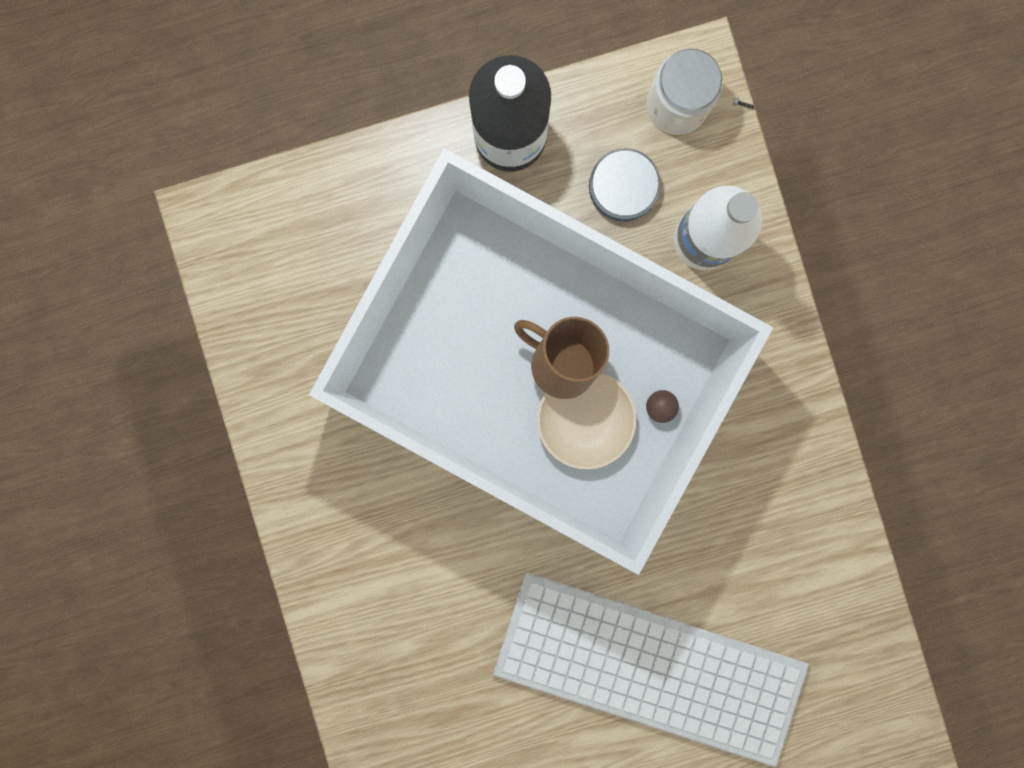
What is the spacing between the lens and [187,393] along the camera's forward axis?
2728 mm

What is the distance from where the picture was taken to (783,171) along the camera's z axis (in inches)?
107.60

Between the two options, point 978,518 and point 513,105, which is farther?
point 978,518

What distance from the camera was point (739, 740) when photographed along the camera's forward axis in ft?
5.834

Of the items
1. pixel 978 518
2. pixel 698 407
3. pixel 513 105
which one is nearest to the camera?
pixel 513 105

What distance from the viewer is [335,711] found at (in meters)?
1.795

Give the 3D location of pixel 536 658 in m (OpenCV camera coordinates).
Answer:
(0.029, 0.329, 1.779)

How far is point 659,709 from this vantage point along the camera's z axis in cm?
177.9

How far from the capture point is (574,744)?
179.5 centimetres

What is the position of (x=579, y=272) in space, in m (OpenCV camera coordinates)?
(0.082, -0.135, 1.798)

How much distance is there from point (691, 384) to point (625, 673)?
357 mm

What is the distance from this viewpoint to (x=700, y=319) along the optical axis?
1.753 meters

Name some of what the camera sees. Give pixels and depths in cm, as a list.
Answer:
- bowl [588,424]: 179.2 cm
- ball [662,406]: 175.7 cm

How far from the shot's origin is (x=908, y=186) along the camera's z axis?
107.59 inches

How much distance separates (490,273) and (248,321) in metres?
0.300

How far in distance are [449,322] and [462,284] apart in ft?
0.160

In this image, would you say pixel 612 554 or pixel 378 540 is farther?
pixel 378 540

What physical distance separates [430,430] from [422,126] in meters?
0.370
